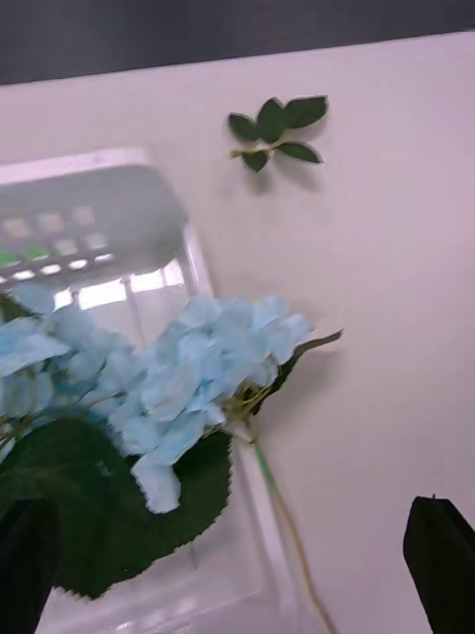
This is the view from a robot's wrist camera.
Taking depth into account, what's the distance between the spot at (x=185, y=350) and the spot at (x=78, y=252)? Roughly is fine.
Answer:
161 mm
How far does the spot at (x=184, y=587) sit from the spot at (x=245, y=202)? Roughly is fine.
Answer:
356 mm
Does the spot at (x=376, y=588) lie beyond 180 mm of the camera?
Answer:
yes
